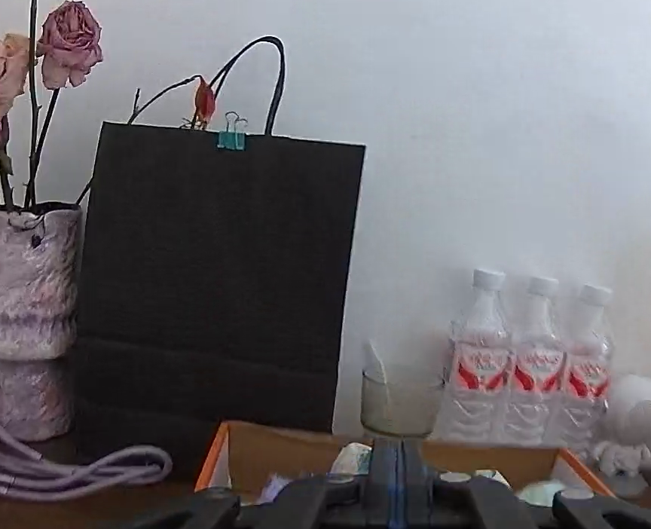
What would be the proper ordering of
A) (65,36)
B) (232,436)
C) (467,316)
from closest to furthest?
(65,36)
(232,436)
(467,316)

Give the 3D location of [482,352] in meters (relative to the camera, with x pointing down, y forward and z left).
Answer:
(0.087, 0.545, -0.157)

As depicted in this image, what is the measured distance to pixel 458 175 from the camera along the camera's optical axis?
57.9 centimetres

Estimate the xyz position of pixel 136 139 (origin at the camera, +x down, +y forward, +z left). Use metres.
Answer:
(-0.116, 0.487, 0.174)

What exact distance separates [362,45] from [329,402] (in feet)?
1.20

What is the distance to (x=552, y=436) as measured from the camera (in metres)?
0.56

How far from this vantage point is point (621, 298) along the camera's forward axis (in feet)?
1.93

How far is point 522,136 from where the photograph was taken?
1.877 ft

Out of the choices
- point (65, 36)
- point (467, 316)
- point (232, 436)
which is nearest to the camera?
point (65, 36)

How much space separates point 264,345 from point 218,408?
0.08m

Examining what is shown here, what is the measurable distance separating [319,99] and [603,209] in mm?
337

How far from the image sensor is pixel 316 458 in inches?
19.06

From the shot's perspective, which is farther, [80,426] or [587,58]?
[587,58]

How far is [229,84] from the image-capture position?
57.1 cm

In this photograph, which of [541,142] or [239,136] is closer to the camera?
[239,136]

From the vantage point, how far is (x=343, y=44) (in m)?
0.57

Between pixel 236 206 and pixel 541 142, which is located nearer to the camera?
pixel 236 206

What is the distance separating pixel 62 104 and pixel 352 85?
0.33 meters

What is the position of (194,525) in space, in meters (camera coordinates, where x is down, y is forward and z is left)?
(0.040, 0.081, 0.022)

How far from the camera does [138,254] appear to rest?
0.49 meters

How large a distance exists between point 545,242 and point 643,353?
19.4cm

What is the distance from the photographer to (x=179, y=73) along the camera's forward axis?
22.60 inches

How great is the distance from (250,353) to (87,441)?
0.638ft
